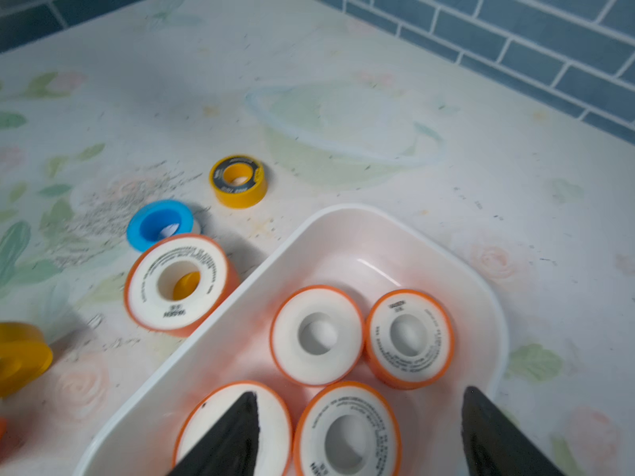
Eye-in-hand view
The storage box seen at column 380, row 231 is located 6.1 inches from the end effector's fingertips.
